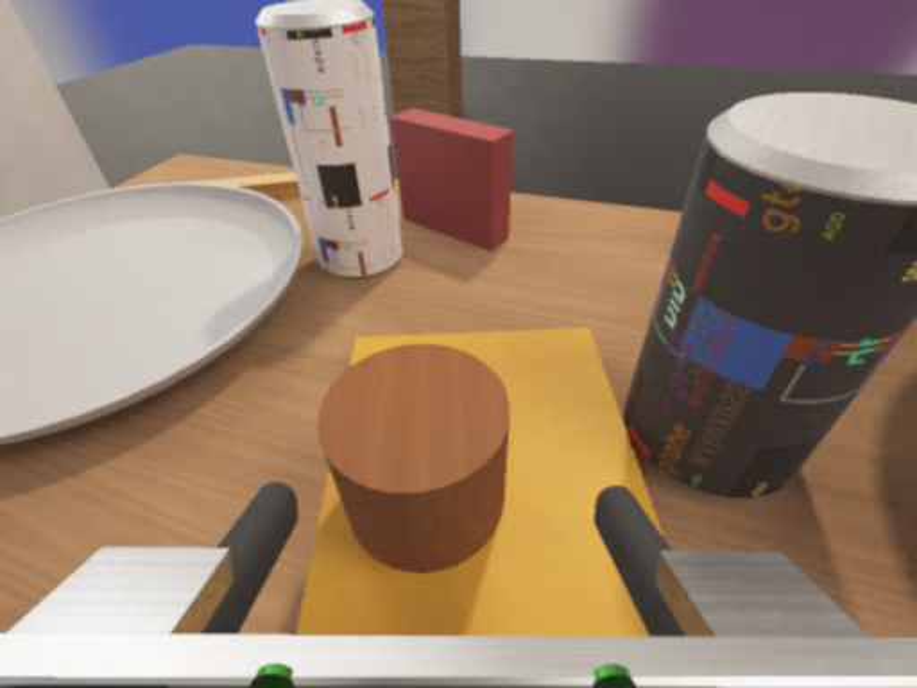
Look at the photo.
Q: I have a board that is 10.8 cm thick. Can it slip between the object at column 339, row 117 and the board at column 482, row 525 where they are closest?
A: no
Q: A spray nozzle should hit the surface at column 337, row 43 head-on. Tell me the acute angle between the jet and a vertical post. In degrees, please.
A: 90
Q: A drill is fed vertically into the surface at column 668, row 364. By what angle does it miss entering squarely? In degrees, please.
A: 90
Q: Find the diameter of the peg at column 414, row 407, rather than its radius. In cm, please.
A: 5.5
